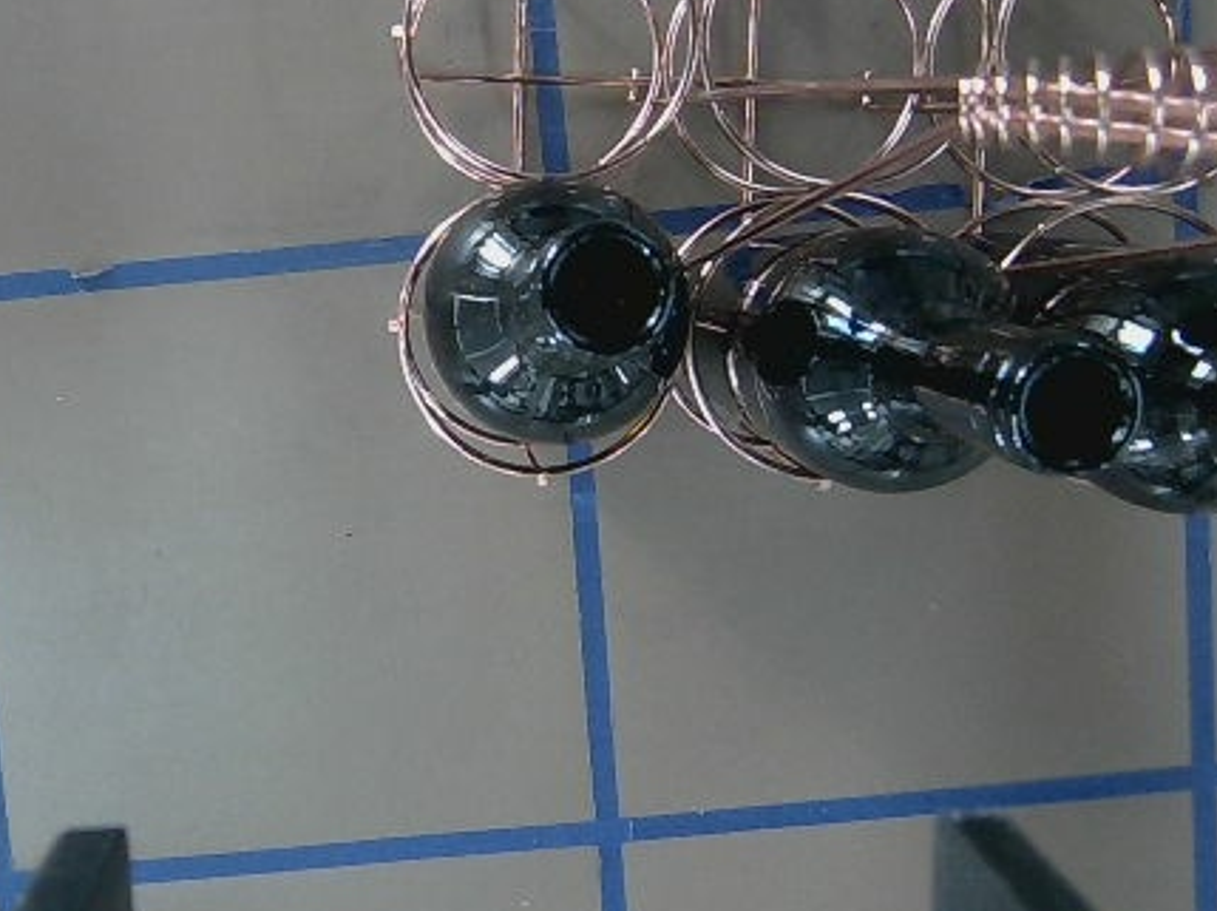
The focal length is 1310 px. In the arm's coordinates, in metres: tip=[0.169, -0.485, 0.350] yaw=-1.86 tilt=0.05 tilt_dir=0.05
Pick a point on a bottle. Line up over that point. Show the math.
Bottle: pixel (554, 290)
Where the gripper would land: (477, 475)
Offset right in the picture: about 0.011 m
Offset up in the picture: about 0.069 m
Picture right, in the arm's axes = (cos(yaw), sin(yaw)) = (cos(-1.86), sin(-1.86)) = (-0.285, -0.958)
Picture up, in the arm's axes = (-sin(yaw), cos(yaw)) = (0.958, -0.285)
Move = offset right * picture right + offset up * picture up = 0.011 * (-0.285, -0.958) + 0.069 * (0.958, -0.285) = (0.063, -0.030) m
Target = tip + move = (0.169, -0.485) + (0.063, -0.030) = (0.232, -0.515) m
Length of the move = sqrt(0.063^2 + (-0.030)^2) = 0.070 m
Lined up already (within 0.02 m)? 0.070 >= 0.02, so no
